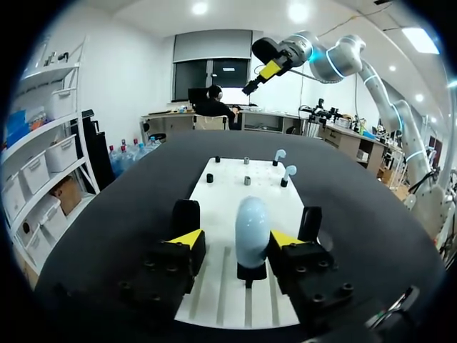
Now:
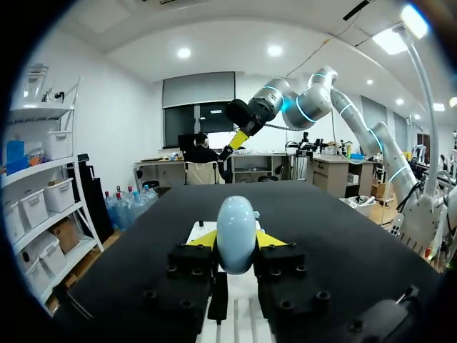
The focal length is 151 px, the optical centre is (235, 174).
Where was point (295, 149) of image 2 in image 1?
[309, 114]
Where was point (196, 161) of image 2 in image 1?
[205, 114]
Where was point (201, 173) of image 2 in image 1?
[210, 126]
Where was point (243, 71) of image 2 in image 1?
[261, 30]
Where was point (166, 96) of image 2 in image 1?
[178, 51]
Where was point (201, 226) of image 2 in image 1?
[217, 162]
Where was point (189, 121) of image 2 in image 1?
[201, 76]
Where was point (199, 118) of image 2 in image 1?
[211, 73]
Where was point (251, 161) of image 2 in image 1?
[262, 119]
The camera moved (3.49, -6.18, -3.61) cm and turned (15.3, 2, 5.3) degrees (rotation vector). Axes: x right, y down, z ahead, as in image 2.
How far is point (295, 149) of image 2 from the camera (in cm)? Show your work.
In image 1: (309, 114)
Lens distortion: too large to triangulate
Depth by eye ≈ 241.9 cm
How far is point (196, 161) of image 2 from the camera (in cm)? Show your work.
In image 1: (205, 114)
Lens distortion: small
With the camera's turn undone = (205, 114) rotated by (-15.3, -2, -5.3) degrees = (198, 160)
Shift in x = 198 − 196 = 2 px, too small to triangulate
Depth by eye ≈ 182.8 cm
